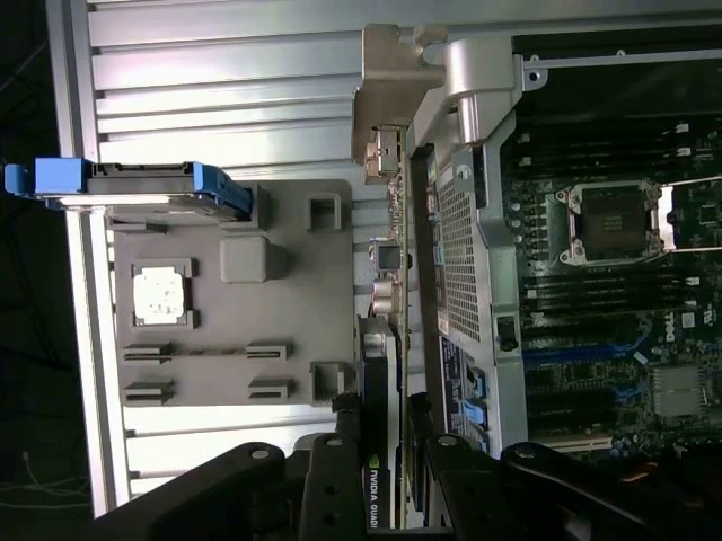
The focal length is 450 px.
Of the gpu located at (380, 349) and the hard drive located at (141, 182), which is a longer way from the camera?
The hard drive.
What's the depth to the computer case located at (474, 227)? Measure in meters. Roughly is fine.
0.27 meters.
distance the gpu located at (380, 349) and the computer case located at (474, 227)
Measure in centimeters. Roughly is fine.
15 centimeters.
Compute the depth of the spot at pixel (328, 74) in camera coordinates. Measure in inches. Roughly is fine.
16 inches.
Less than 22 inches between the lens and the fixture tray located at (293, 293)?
Yes.
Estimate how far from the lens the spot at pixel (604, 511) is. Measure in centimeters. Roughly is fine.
8 centimeters.
